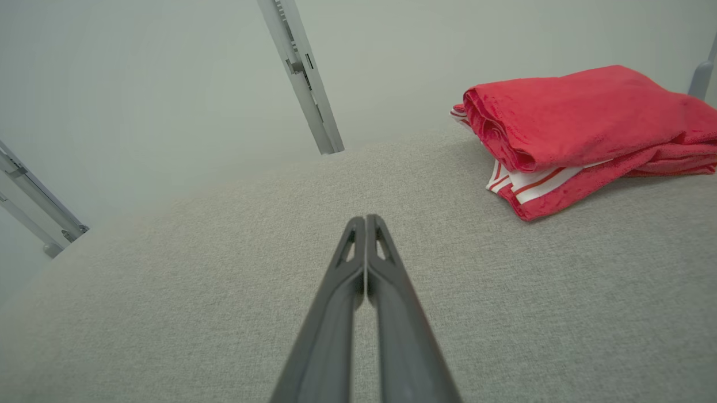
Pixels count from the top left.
Between the spot at pixel [72, 349] and the garment at [585, 127], the one closer to the camera is the garment at [585, 127].
The distance from the camera to the spot at pixel [455, 19] is twenty-four inches.
Between the spot at pixel [619, 68] and the spot at pixel [108, 85], the one lying at greater depth is the spot at pixel [108, 85].
